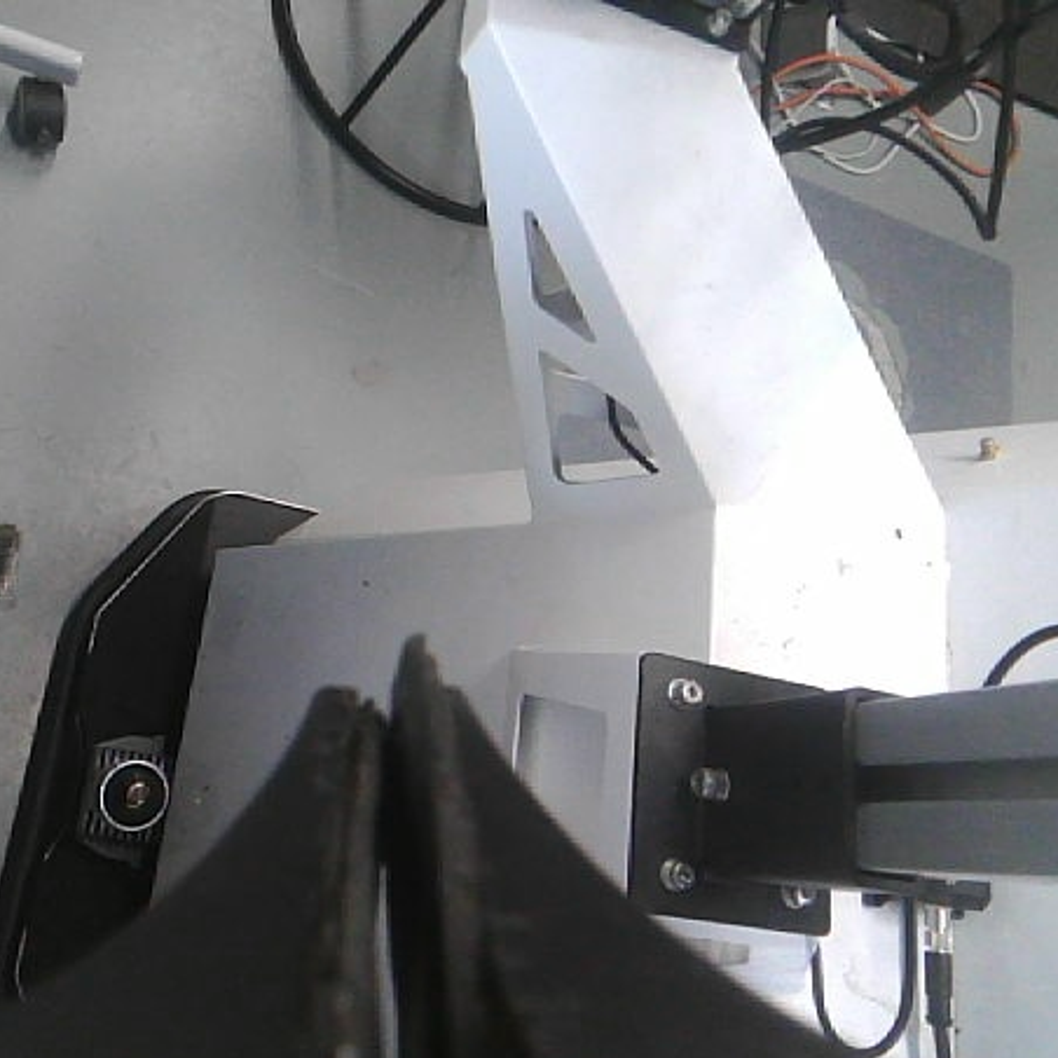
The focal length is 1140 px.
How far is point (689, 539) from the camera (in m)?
0.489
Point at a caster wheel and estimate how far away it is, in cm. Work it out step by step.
Position in the image: (36, 115)
Opposite edges: (36, 78), (36, 150)
Apparent size = 150 - 78 = 72 px
True size ≈ 6.4 cm
Depth = focal length × true size / apparent size = 1140 × 6.4 / 72 = 101.3 cm
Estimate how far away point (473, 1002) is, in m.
0.069
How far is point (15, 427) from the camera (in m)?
1.025
